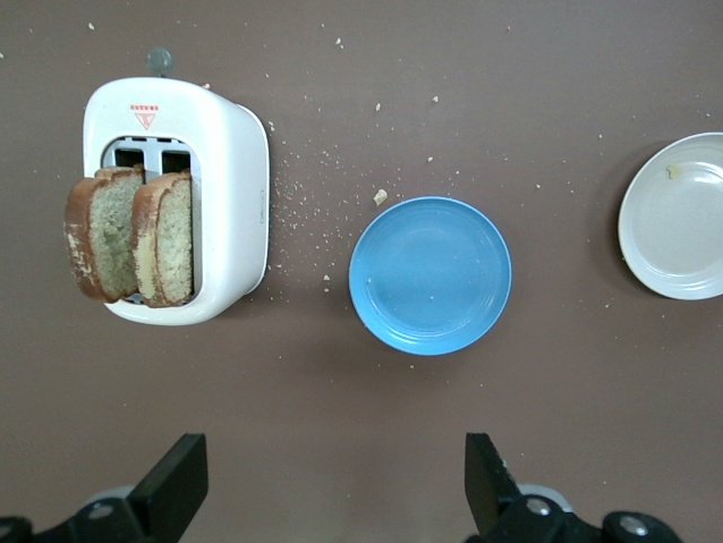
**Question:** How far does the camera sit from the spot at pixel (556, 508)?
**Answer:** The spot at pixel (556, 508) has a depth from the camera of 10.2 cm.

**Question:** The spot at pixel (357, 206) to the spot at pixel (183, 430), how far?
**Answer:** As the crow flies, the spot at pixel (357, 206) to the spot at pixel (183, 430) is 39.3 cm.

**Question:** please estimate depth for the spot at pixel (183, 430)
**Answer:** From the lens, the spot at pixel (183, 430) is about 60.9 cm away.

**Question:** Camera-to-spot at pixel (499, 183) range?
**Answer:** The camera's distance to the spot at pixel (499, 183) comes out to 53.4 cm.

**Question:** From the camera, how far is the spot at pixel (672, 308)?
**Answer:** The depth of the spot at pixel (672, 308) is 55.8 cm.

